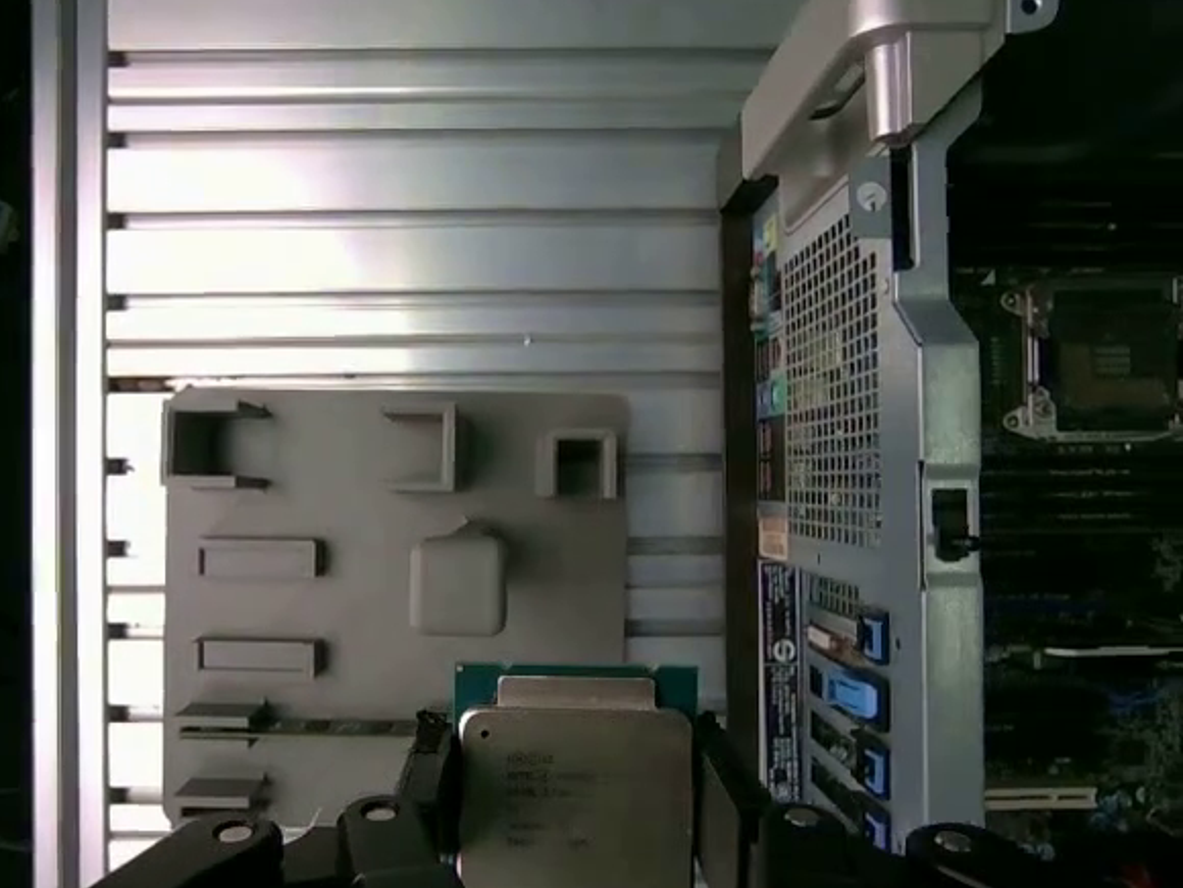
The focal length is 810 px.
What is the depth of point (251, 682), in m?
0.38
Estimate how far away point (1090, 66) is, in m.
0.28
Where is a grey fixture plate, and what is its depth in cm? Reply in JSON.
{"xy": [388, 564], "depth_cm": 38.3}
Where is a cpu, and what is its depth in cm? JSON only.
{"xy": [572, 809], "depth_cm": 14.2}
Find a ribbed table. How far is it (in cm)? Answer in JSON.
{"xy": [408, 174], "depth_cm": 39.2}
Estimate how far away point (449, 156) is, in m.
0.39
